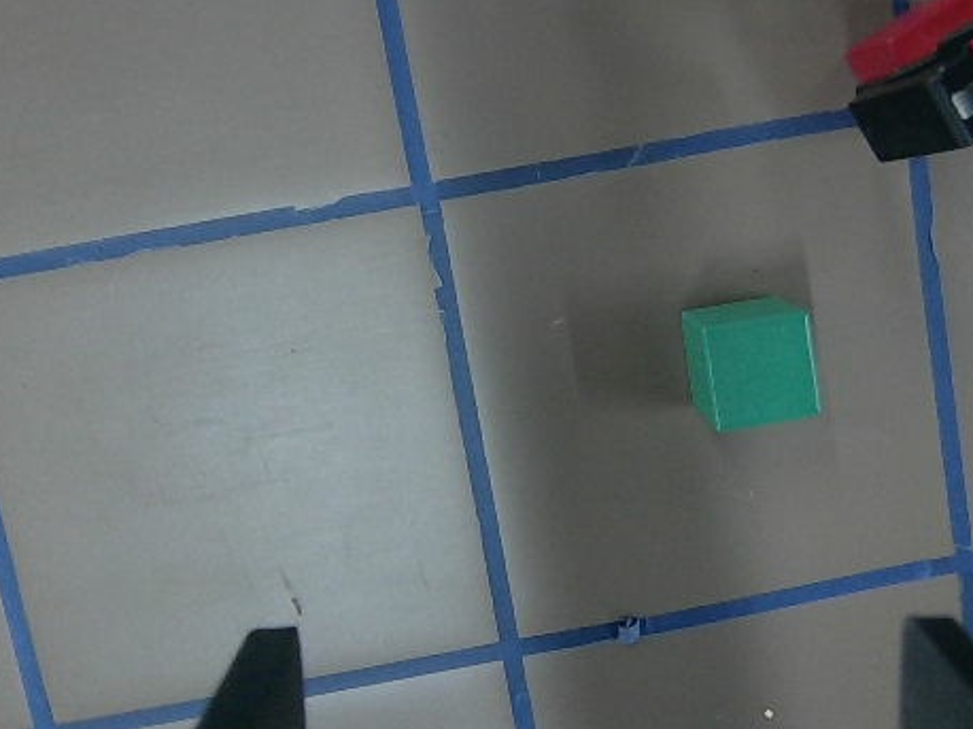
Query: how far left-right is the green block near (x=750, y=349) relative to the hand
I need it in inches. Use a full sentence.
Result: The lateral offset of the green block near (x=750, y=349) from the gripper fingertips is 3.5 inches to the right.
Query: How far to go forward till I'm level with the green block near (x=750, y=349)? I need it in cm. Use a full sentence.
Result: Moving straight along its axis, the tool tip reaches the level of the green block near (x=750, y=349) after 28.2 centimeters.
